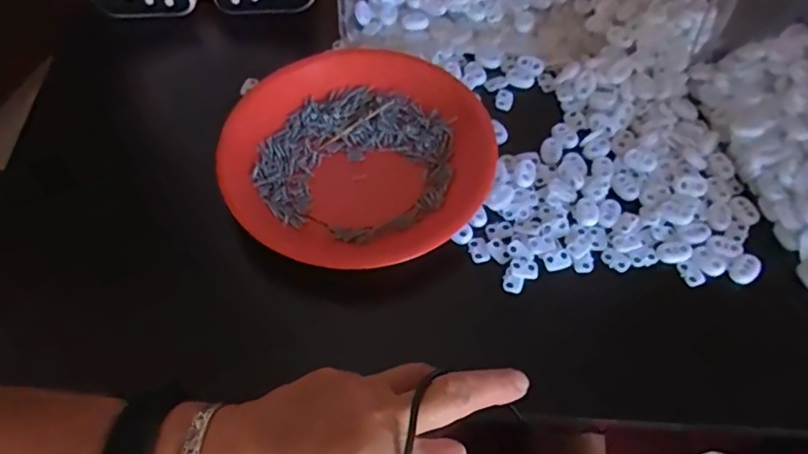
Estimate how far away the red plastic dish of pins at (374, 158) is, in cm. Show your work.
Edges: (216, 158), (498, 158)
Physical size ≈ 20.9 cm
Size in the image = 498 − 216 = 282 px
Focal length ≈ 560 px
Depth = focal length × physical size / size in the image = 560 × 20.9 / 282 = 41.5 cm
